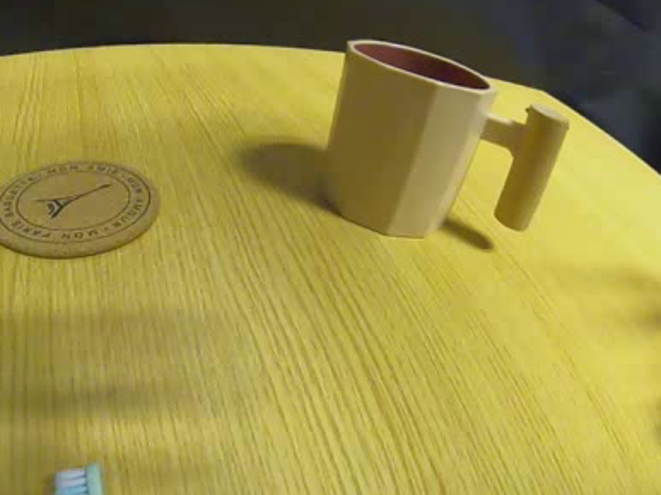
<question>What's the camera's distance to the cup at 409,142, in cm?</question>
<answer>26.4 centimeters</answer>
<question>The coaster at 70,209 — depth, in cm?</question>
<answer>26.1 centimeters</answer>
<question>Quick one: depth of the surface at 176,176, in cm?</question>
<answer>31.0 centimeters</answer>
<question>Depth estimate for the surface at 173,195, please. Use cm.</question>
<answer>29.2 centimeters</answer>
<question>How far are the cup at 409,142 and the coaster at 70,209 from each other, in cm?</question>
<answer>17.4 centimeters</answer>
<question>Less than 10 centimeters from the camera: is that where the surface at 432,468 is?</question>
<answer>No</answer>
